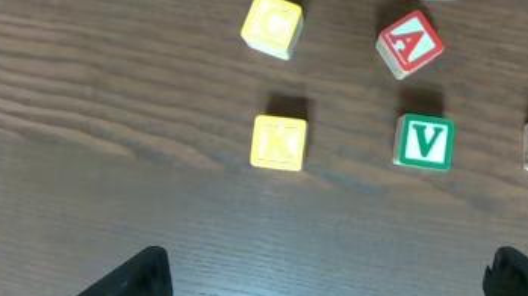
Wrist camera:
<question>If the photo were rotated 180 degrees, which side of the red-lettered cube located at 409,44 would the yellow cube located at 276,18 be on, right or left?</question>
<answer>Right.</answer>
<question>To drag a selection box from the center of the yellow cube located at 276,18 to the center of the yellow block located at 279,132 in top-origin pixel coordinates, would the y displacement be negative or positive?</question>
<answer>Positive.</answer>
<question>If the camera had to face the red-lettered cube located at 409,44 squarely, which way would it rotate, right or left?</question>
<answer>Right.</answer>
